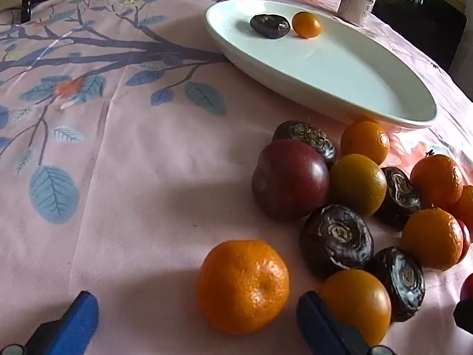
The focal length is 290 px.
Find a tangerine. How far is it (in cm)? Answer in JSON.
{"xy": [243, 286], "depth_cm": 9.9}
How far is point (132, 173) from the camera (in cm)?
15.8
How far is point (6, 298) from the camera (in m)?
0.111
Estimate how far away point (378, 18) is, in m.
1.504
